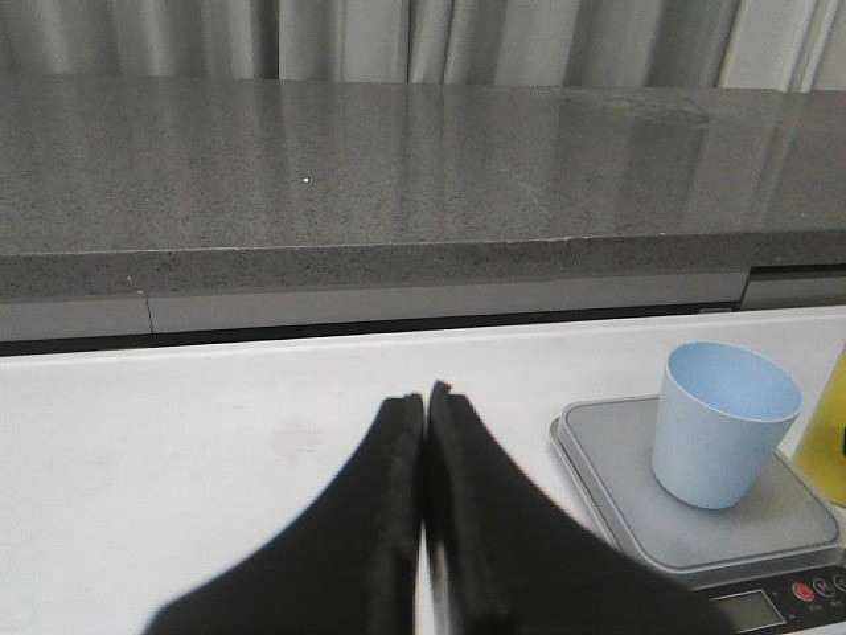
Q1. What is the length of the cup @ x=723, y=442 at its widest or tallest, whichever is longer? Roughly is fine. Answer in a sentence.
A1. The estimate for the length of the cup @ x=723, y=442 is 101 mm.

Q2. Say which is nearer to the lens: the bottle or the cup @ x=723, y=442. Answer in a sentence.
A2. In this photo, of the bottle and the cup @ x=723, y=442, the one closer to the camera is the cup.

